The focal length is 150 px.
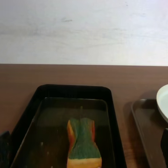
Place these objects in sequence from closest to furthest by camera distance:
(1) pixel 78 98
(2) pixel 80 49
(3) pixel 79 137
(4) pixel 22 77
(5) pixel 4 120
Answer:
1. (3) pixel 79 137
2. (5) pixel 4 120
3. (1) pixel 78 98
4. (4) pixel 22 77
5. (2) pixel 80 49

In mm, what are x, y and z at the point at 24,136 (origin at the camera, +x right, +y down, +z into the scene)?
(-119, 105, 304)

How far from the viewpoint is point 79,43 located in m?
0.586

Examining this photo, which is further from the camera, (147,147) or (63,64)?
(63,64)

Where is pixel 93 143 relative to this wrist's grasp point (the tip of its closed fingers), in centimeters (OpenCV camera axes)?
(1.5, 6.7, 16.4)

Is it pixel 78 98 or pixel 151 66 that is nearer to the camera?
pixel 78 98

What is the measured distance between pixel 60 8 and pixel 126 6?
23.2 cm

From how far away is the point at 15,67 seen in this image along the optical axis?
1.926 feet

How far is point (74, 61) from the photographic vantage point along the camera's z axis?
2.039ft

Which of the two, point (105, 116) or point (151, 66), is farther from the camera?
point (151, 66)

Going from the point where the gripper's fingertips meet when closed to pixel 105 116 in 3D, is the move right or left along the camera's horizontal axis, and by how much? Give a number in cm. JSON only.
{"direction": "right", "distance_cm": 4.9}

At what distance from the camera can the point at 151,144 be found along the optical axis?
28.9 centimetres

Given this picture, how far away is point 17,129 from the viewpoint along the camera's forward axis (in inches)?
11.30

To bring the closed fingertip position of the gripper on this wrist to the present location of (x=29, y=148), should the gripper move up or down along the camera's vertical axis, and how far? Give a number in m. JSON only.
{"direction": "down", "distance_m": 0.084}

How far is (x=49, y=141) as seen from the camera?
292mm

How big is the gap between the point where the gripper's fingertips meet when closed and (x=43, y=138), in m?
0.231

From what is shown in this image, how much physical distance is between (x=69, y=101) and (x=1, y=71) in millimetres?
314

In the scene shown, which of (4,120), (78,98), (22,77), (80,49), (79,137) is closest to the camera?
(79,137)

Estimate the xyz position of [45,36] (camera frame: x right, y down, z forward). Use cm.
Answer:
(-14.5, -17.7, 57.0)

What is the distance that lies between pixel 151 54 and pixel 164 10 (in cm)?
16.7

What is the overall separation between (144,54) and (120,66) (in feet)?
0.374

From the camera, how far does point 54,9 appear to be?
1.726ft

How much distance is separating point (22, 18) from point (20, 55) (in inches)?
5.45

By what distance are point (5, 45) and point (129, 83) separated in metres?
0.482

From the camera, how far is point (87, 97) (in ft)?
1.318

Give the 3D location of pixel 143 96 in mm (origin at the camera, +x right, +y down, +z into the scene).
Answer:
(174, 36, 437)

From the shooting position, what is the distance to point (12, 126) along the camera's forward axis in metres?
0.328
